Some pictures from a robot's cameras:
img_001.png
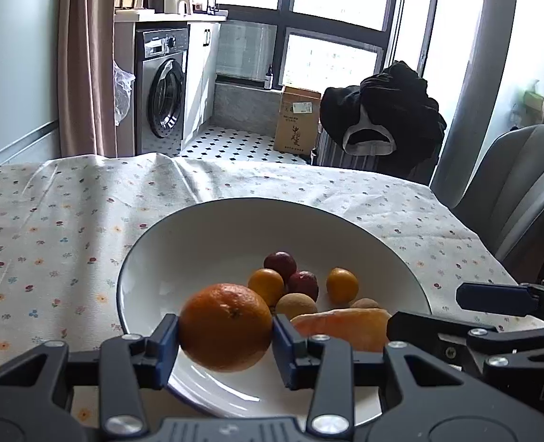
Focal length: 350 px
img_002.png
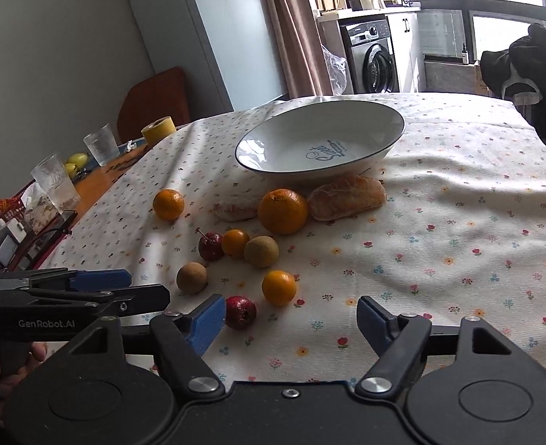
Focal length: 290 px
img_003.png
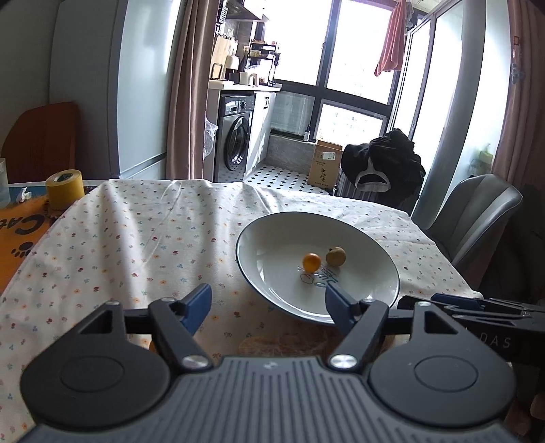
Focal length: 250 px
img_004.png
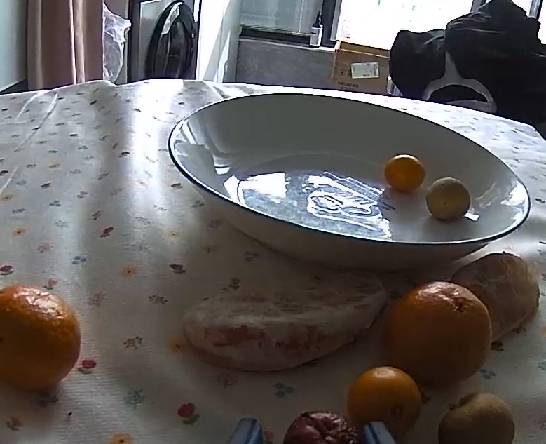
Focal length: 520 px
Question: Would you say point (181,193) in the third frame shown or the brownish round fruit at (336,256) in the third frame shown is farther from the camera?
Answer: Between point (181,193) in the third frame shown and the brownish round fruit at (336,256) in the third frame shown, the object deeper in the scene is point (181,193) in the third frame shown.

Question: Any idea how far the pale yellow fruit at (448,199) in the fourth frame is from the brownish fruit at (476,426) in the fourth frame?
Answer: A straight line from the pale yellow fruit at (448,199) in the fourth frame to the brownish fruit at (476,426) in the fourth frame would be 168 mm long.

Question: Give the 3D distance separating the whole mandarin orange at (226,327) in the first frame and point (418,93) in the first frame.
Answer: Taking depth into account, the whole mandarin orange at (226,327) in the first frame and point (418,93) in the first frame are 1187 mm apart.

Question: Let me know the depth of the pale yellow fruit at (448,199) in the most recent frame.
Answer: The photo places the pale yellow fruit at (448,199) in the most recent frame at a depth of 294 mm.

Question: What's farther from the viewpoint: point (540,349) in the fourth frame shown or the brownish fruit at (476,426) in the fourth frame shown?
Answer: Of point (540,349) in the fourth frame shown and the brownish fruit at (476,426) in the fourth frame shown, the more distant from the viewpoint is point (540,349) in the fourth frame shown.

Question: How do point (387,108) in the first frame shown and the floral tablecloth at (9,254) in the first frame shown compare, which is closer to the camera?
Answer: Checking point (387,108) in the first frame shown against the floral tablecloth at (9,254) in the first frame shown, the one with less depth is the floral tablecloth at (9,254) in the first frame shown.

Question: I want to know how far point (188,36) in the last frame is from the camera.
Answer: Point (188,36) in the last frame appears at a camera distance of 1988 mm.

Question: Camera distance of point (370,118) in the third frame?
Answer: The camera's distance to point (370,118) in the third frame comes out to 2471 mm.

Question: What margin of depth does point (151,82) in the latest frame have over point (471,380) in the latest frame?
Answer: Along the optical axis, point (151,82) in the latest frame lies beyond point (471,380) in the latest frame by 288 mm.

